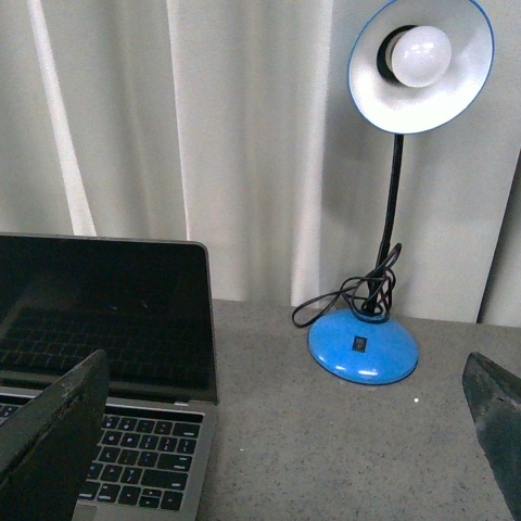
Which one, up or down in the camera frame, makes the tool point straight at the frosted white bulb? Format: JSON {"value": "up"}
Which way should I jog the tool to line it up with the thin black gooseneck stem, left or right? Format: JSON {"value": "right"}
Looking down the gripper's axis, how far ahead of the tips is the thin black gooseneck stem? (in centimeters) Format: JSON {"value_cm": 40}
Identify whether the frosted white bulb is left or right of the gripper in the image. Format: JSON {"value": "right"}
